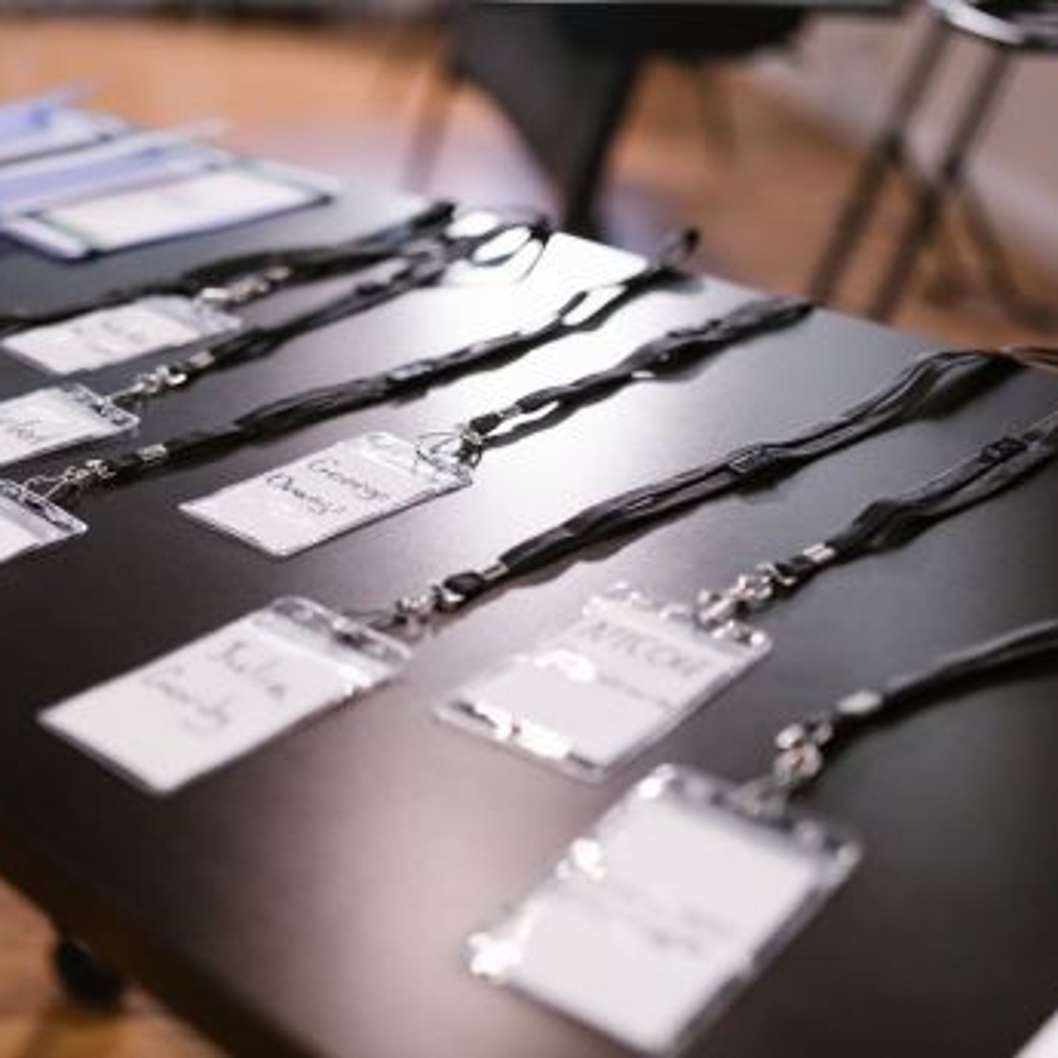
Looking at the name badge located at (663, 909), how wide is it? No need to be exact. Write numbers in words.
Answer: Seventy-two millimetres.
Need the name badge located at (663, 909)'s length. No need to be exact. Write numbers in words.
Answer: One hundred twenty-two millimetres.
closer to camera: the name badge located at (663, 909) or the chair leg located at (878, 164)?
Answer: The name badge.
